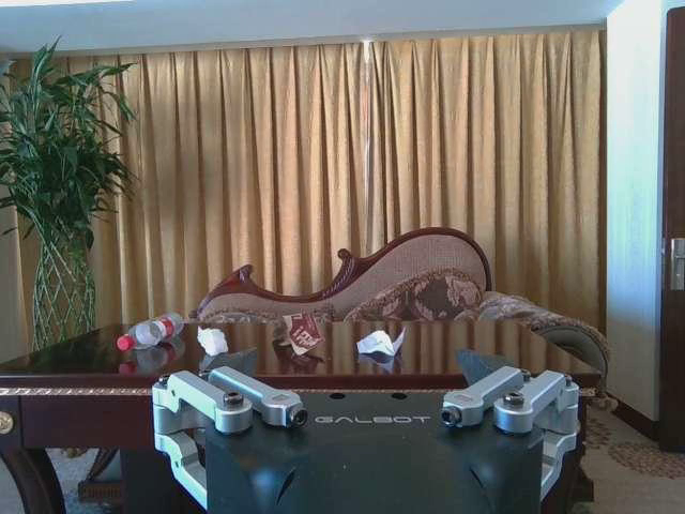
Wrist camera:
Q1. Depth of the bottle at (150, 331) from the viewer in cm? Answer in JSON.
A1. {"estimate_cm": 96}

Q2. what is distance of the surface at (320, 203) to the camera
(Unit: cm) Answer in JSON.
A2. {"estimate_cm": 291}

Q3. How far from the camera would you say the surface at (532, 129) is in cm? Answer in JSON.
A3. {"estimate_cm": 284}

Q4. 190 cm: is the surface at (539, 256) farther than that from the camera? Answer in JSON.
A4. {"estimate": true}

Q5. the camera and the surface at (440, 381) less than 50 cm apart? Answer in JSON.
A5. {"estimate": false}

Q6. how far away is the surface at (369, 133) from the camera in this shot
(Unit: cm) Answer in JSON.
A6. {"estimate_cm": 287}

